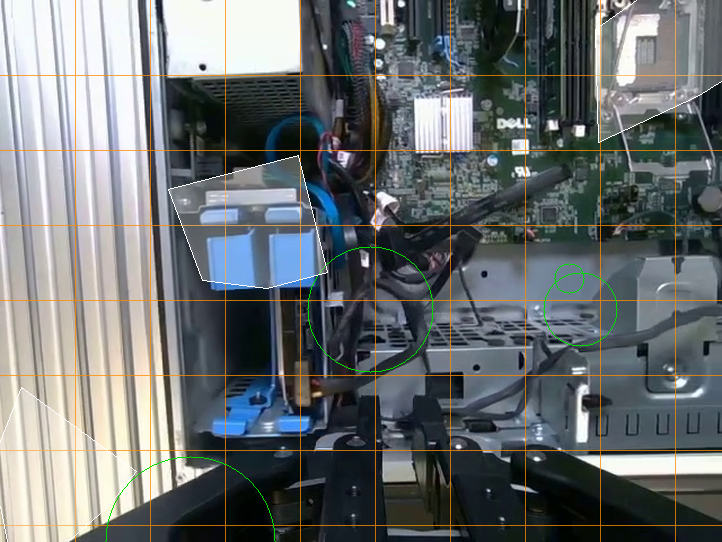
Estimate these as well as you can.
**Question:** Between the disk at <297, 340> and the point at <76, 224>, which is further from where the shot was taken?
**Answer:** the point at <76, 224>

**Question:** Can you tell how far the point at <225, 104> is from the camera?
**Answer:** 23.8 cm

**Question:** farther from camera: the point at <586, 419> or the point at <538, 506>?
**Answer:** the point at <586, 419>

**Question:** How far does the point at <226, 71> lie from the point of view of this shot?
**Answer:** 20.0 cm

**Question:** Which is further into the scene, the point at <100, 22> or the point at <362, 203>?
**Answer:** the point at <100, 22>

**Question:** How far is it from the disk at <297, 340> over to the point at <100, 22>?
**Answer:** 33.0 cm

